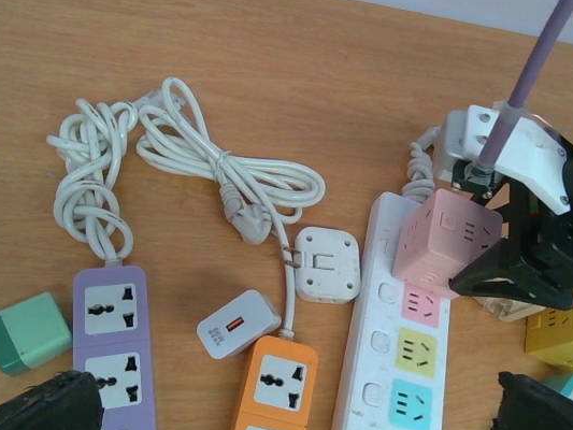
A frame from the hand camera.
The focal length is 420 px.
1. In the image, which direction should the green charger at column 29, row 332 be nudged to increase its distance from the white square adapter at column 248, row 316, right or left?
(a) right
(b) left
b
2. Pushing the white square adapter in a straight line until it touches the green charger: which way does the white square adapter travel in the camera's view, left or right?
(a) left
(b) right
a
